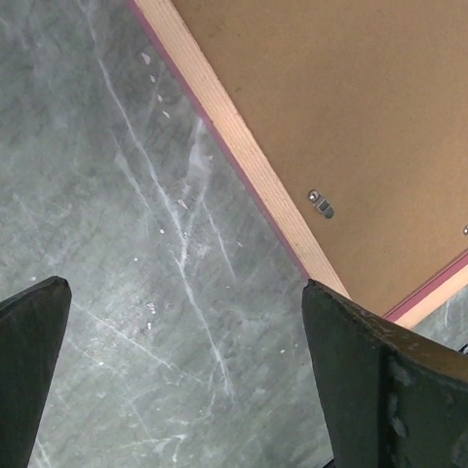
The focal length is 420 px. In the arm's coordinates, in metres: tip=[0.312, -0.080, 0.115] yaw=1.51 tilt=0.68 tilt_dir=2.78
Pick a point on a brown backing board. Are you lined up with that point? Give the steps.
Brown backing board: at (424, 106)
Going straight down, the gripper lands at: (150, 223)
Offset right in the image ≈ 0.174 m
Offset up in the image ≈ 0.070 m
Image right, in the arm's axes = (cos(yaw), sin(yaw)) = (cos(1.51), sin(1.51)) = (0.061, 0.998)
Image up, in the arm's axes = (-sin(yaw), cos(yaw)) = (-0.998, 0.061)
Move = offset right × image right + offset up × image up = 0.174 × (0.061, 0.998) + 0.070 × (-0.998, 0.061) = (-0.059, 0.178) m
New position = tip + move = (0.312, -0.080) + (-0.059, 0.178) = (0.253, 0.098) m
Length of the move = √((-0.059)² + 0.178²) = 0.188 m
Lined up (within 0.02 m)? 0.188 ≥ 0.02, so no
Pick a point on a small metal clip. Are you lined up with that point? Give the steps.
Small metal clip: at (318, 200)
Going straight down, the gripper lands at: (150, 223)
Offset right in the image ≈ 0.101 m
Offset up in the image ≈ 0.012 m
Image right, in the arm's axes = (cos(yaw), sin(yaw)) = (cos(1.51), sin(1.51)) = (0.061, 0.998)
Image up, in the arm's axes = (-sin(yaw), cos(yaw)) = (-0.998, 0.061)
Move = offset right × image right + offset up × image up = 0.101 × (0.061, 0.998) + 0.012 × (-0.998, 0.061) = (-0.006, 0.102) m
New position = tip + move = (0.312, -0.080) + (-0.006, 0.102) = (0.306, 0.022) m
Length of the move = √((-0.006)² + 0.102²) = 0.102 m
Lined up (within 0.02 m)? 0.102 ≥ 0.02, so no
